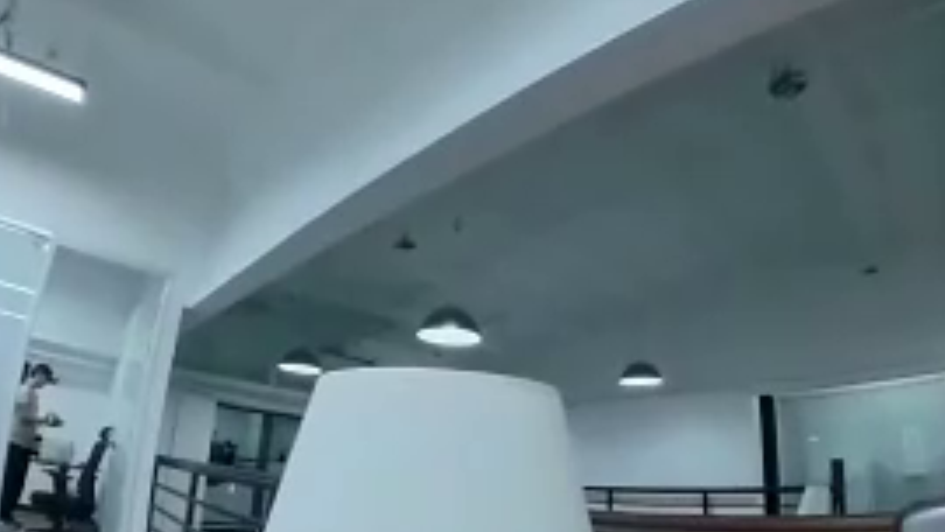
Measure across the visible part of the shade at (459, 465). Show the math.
Real size: about 13.9 cm
Endpoints: (279, 492), (573, 449)
Size in the image = sqrt((573 - 279)^2 + (492 - 449)^2) = 297 px
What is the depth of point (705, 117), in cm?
313.3
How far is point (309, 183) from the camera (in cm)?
259.0
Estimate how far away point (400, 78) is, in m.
2.205
